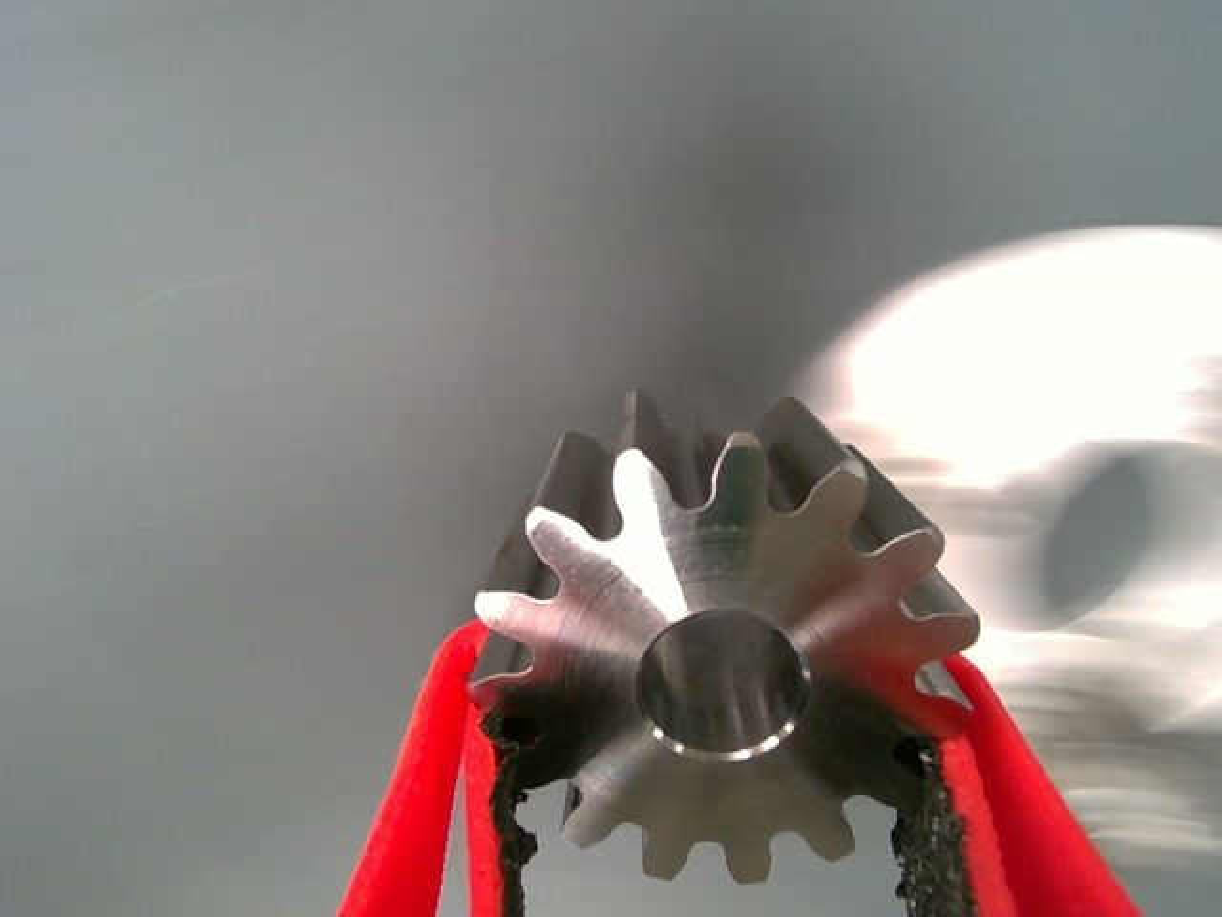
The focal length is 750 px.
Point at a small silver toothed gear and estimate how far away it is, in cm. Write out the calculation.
Position in the image: (722, 616)
Edge pixels: (545, 476), (860, 792)
Size in the image = √((860 − 545)² + (792 − 476)²) = 446 px
True size ≈ 4.5 cm
Distance = focal length × true size / size in the image = 750 × 4.5 / 446 = 7.6 cm
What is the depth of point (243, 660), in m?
0.20
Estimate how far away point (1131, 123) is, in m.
0.14
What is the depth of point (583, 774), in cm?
7.5
